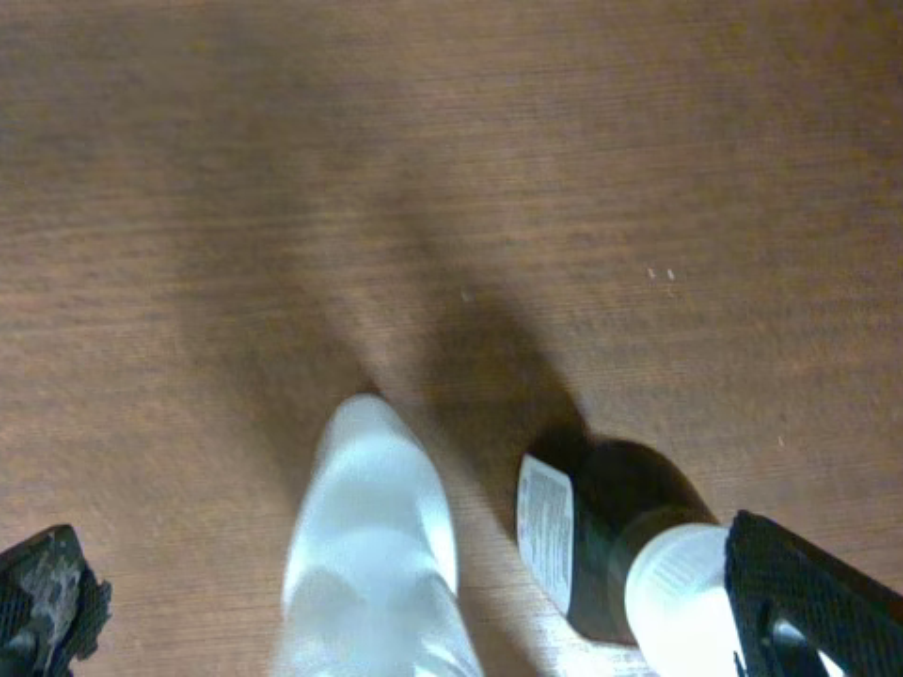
Is the white label seen at (546,489) right of the gripper or left of it? right
how far do the fingers have to go forward to get to the white cap seen at (676,598) 12 mm
For the white cap seen at (676,598), what's the left/right correction for the gripper? 56 mm right
